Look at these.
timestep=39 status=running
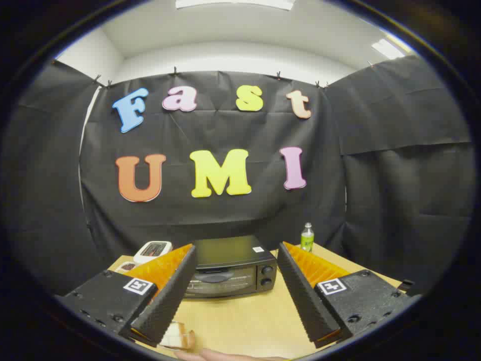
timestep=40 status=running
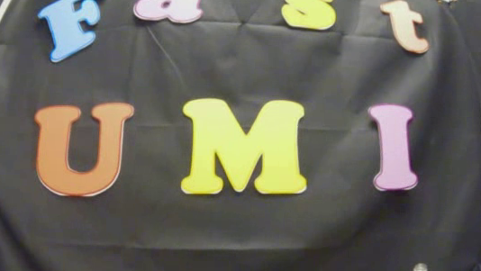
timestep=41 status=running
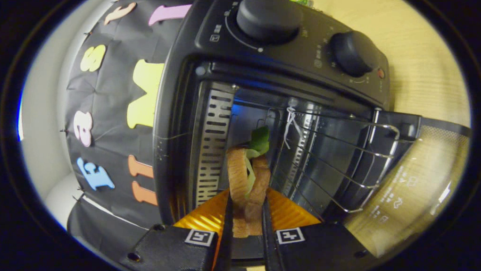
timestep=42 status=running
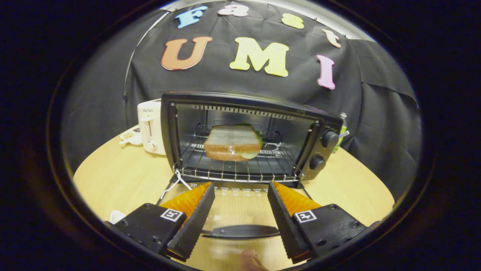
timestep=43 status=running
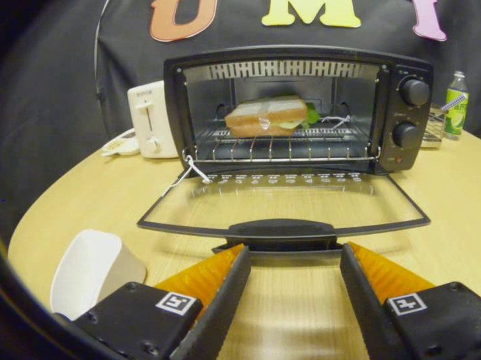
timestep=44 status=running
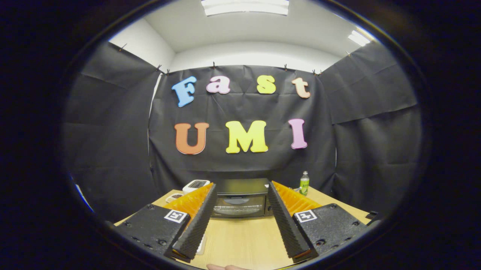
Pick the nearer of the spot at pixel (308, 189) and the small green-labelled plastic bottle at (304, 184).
the small green-labelled plastic bottle at (304, 184)
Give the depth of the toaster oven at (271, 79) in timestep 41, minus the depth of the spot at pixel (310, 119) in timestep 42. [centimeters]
-9.1 cm
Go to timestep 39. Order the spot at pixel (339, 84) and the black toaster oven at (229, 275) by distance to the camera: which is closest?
the black toaster oven at (229, 275)
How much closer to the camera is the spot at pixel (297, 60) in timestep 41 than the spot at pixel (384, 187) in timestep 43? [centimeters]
15.1 cm
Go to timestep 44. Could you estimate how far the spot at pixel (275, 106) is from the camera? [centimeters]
104.9 cm
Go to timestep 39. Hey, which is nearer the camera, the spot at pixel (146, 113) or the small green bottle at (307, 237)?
the small green bottle at (307, 237)
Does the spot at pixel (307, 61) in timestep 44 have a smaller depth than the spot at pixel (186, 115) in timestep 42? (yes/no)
no
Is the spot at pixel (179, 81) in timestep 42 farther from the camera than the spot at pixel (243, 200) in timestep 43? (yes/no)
yes
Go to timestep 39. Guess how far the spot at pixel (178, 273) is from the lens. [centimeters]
8.7 cm
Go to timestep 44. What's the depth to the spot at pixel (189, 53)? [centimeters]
113.4 cm
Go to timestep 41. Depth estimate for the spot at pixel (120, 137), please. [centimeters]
55.9 cm
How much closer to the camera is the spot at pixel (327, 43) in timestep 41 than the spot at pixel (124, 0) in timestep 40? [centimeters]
78.4 cm
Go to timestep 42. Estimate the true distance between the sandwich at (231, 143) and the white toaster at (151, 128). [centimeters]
21.0 cm
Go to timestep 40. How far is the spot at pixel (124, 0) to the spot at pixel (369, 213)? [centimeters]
111.2 cm
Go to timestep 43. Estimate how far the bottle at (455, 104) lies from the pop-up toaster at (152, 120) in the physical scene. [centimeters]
54.9 cm
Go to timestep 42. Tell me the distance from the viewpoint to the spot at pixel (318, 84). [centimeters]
57.0 cm
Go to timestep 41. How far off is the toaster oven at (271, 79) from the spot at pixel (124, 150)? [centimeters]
76.2 cm
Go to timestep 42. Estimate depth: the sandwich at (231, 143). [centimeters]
19.8 cm
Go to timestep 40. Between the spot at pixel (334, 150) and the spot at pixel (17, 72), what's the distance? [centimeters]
105.2 cm
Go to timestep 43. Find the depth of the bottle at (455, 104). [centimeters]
20.6 cm
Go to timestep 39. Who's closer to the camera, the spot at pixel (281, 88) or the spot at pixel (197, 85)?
the spot at pixel (197, 85)
